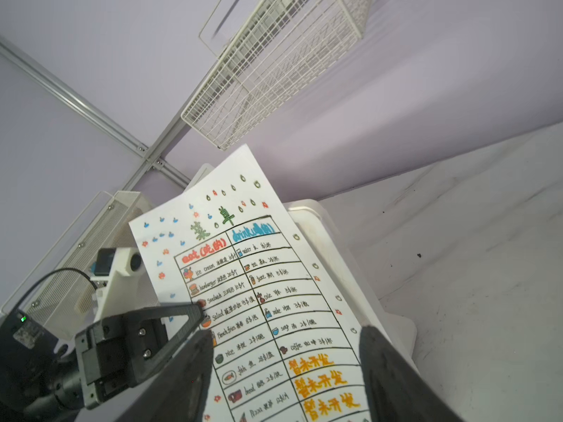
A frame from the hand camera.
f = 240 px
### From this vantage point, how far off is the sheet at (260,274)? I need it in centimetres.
24.4 centimetres.

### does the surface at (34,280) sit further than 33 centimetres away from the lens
Yes.

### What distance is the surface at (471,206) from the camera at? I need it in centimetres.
37.9 centimetres.

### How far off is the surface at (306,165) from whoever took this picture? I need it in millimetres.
613 millimetres.

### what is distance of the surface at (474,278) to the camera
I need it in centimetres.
32.7 centimetres.

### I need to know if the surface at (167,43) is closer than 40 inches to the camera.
Yes.

